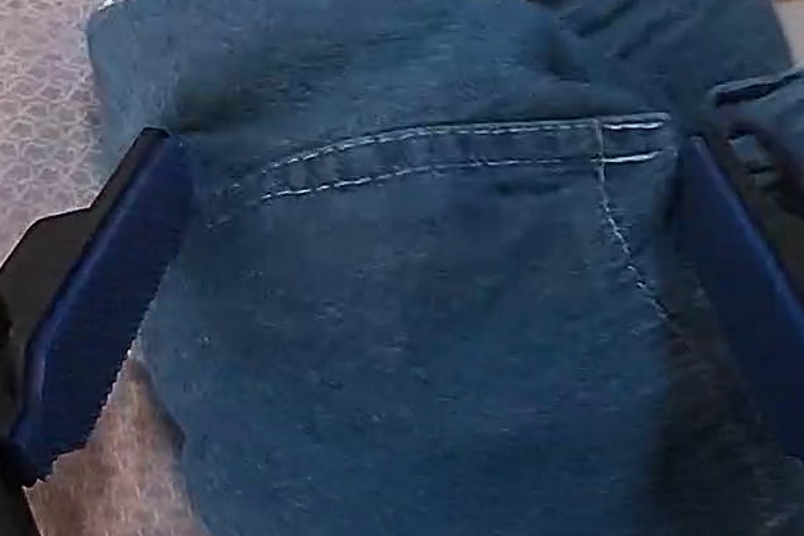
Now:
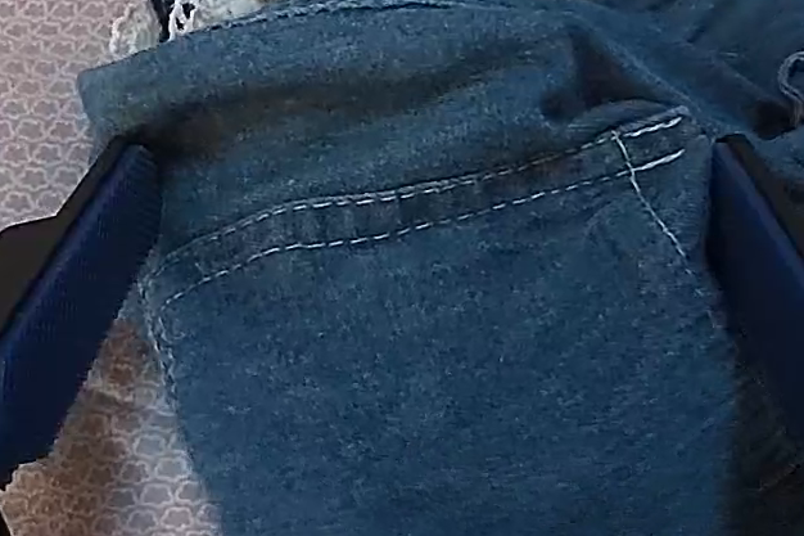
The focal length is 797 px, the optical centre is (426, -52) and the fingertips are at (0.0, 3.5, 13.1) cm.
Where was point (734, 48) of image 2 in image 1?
[659, 71]
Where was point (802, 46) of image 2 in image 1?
[721, 78]
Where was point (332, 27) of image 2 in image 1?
out of view
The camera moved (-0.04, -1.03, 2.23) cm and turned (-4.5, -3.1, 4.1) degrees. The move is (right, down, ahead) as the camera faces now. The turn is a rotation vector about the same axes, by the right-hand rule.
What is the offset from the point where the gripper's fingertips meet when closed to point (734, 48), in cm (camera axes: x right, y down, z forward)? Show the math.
Match in image 1: (659, 71)
Lens distortion: noticeable, but triangulation still works here
Without the rotation = (659, 71) rotated by (4.5, 3.1, -4.1) degrees = (711, -9)
Disparity in y = -9 − 48 = -57 px
Pixels from centre = -9 − (-52) = 43 px
Depth = (focal length × move down − pixels from centre × move ahead) ÷ disparity = (797 × (-1.03) − 43 × 2.23) ÷ (-57) = (-820.91 − 95.89) ÷ (-57) = -916.8 ÷ (-57) = 16.1 cm
Right of the camera ≈ 6.6 cm
Down from the camera ≈ 2.1 cm
Offset = (right, down, depth) − fingertips = (6.6, 2.1, 16.1) − (0.0, 3.5, 13.1) = (6.6, -1.4, 3.0) cm
Between the fingers? no
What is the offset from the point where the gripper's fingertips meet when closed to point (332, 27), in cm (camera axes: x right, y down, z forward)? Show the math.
Match in image 1: out of view, so can't triangulate
Estimated depth ≈ 11.2 cm
Right of the camera = (x − centre x) × depth ÷ focal length = (332 − 426) × 11.2 ÷ 797 = -1.3 cm
Down from the camera = (y − centre y) × depth ÷ focal length = (27 − (-52)) × 11.2 ÷ 797 = 1.1 cm
Offset = (right, down, depth) − fingertips = (-1.3, 1.1, 11.2) − (0.0, 3.5, 13.1) = (-1.3, -2.4, -1.9) cm
Between the fingers? no
